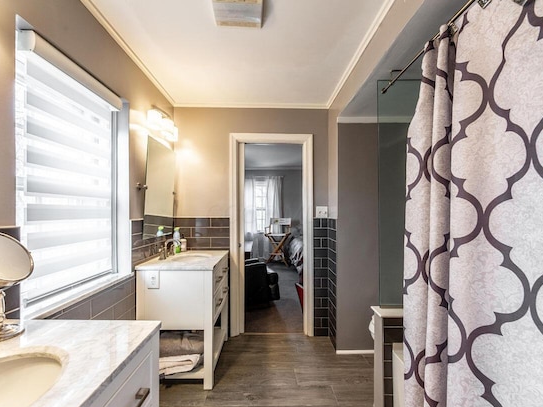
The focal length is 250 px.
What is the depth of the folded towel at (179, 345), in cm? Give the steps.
Edge pixels: (159, 344), (203, 344)
Physical size ≈ 32.3 cm
Size in pixels = 203 − 159 = 44 px
Depth = focal length × physical size / size in pixels = 250 × 32.3 / 44 = 183.5 cm
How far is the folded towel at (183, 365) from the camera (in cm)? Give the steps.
Edge pixels: (158, 366), (201, 361)
Physical size ≈ 30.7 cm
Size in pixels = √((201 − 158)² + (366 − 361)²) = 43 px
Depth = focal length × physical size / size in pixels = 250 × 30.7 / 43 = 178.5 cm
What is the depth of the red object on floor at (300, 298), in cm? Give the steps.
Edge pixels: (295, 283), (302, 312)
Physical size ≈ 37.1 cm
Size in pixels = √((302 − 295)² + (312 − 283)²) = 30 px
Depth = focal length × physical size / size in pixels = 250 × 37.1 / 30 = 309.2 cm
